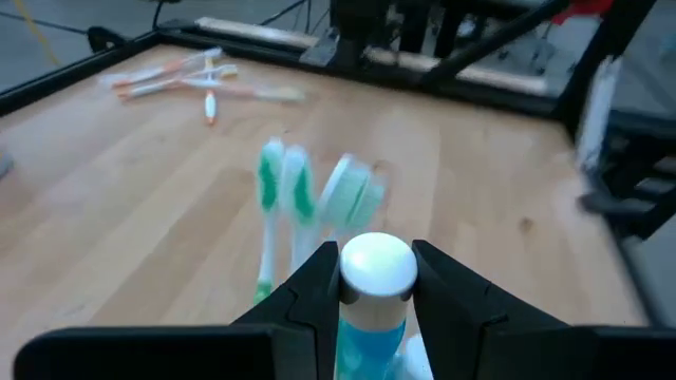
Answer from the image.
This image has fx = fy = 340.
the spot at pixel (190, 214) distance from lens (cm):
33.2
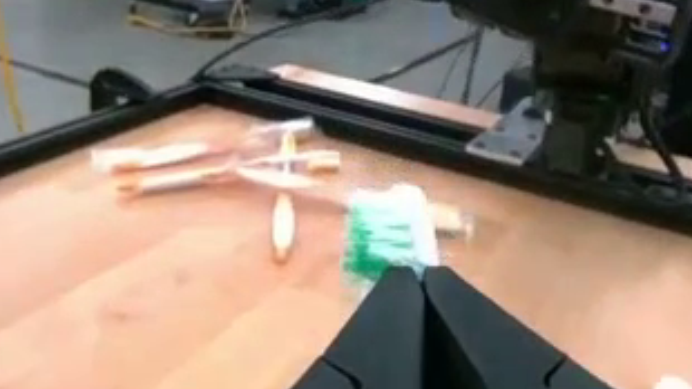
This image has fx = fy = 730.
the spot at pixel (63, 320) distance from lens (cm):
39.9
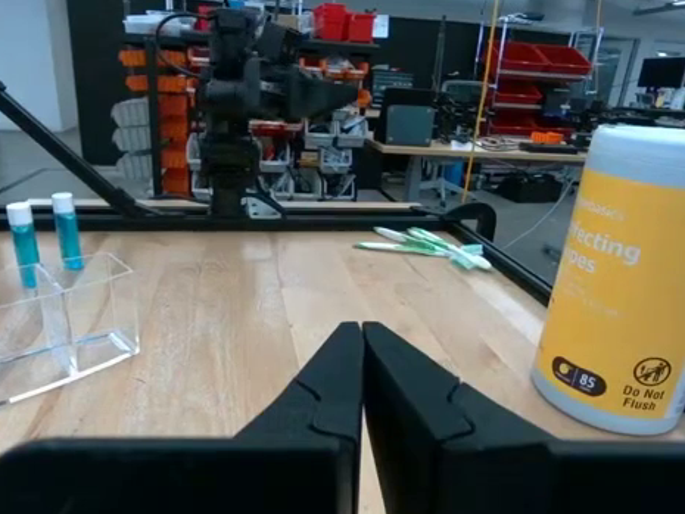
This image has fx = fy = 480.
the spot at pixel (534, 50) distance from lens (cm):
492.2
